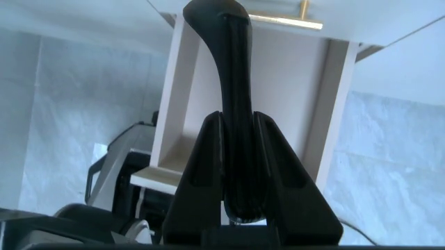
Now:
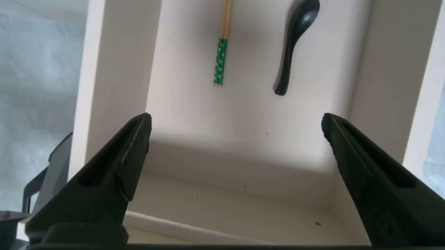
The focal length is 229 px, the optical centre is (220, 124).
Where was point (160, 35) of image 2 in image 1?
[196, 72]
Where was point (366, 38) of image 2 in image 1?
[322, 78]
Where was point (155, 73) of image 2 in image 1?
[192, 96]
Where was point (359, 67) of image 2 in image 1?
[318, 96]
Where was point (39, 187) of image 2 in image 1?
[100, 168]
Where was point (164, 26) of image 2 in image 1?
[199, 67]
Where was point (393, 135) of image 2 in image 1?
[322, 138]
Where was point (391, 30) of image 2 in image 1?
[330, 79]
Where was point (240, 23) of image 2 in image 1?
hidden
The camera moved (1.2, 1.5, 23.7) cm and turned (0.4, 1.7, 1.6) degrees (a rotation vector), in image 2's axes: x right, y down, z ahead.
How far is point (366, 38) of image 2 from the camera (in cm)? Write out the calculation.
Same point in image 1: (322, 78)
Lens distortion: small
Without the rotation = (322, 78) rotated by (-0.4, -1.7, -1.6) degrees = (313, 78)
Disparity in x = 313 - 366 = -53 px
Pixels from centre = 313 - 220 = 93 px
Depth = (focal length × move right - pixels from centre × move ahead) / disparity = (229 × 1.2 - 93 × 23.7) / (-53) = (274.8 - 2204.1) / (-53) = -1929.3 / (-53) = 36.4 cm
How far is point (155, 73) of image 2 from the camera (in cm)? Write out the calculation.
Same point in image 1: (192, 96)
Lens distortion: small
Without the rotation = (192, 96) rotated by (-0.4, -1.7, -1.6) degrees = (184, 98)
Disparity in x = 184 - 155 = 29 px
Pixels from centre = 184 - 220 = -36 px
Depth = (focal length × move right - pixels from centre × move ahead) / disparity = (229 × 1.2 - (-36) × 23.7) / 29 = (274.8 - (-853.2)) / 29 = 1128 / 29 = 38.9 cm
